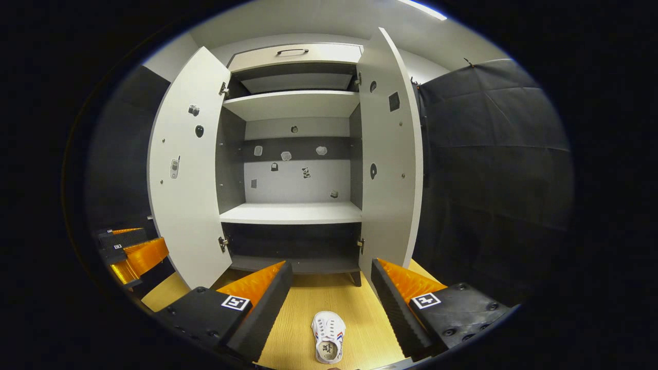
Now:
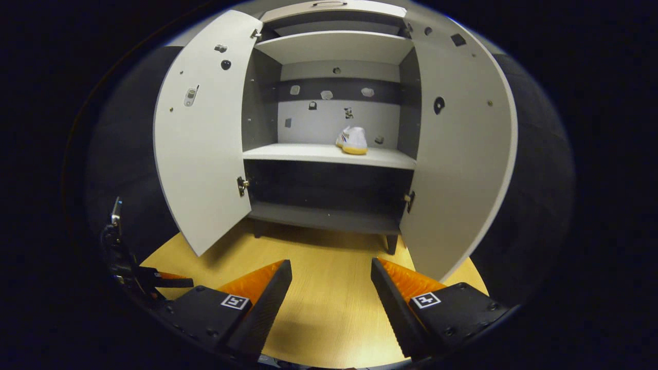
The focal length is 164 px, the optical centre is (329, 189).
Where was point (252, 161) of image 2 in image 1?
[228, 224]
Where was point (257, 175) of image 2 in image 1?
[232, 234]
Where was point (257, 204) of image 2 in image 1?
[236, 257]
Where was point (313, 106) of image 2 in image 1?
[275, 167]
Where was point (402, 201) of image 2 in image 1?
[356, 246]
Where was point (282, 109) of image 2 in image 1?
[248, 170]
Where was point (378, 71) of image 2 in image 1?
[331, 127]
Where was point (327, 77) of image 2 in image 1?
[286, 137]
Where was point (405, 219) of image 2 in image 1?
[361, 259]
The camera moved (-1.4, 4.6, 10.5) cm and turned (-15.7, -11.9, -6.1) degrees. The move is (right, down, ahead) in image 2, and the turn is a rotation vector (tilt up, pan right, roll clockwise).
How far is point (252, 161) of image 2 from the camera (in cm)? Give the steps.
In image 1: (228, 224)
Lens distortion: too large to triangulate
Estimated depth ~ 46.6 cm
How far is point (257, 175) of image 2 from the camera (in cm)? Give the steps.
In image 1: (232, 234)
Lens distortion: too large to triangulate
Estimated depth ~ 50.9 cm
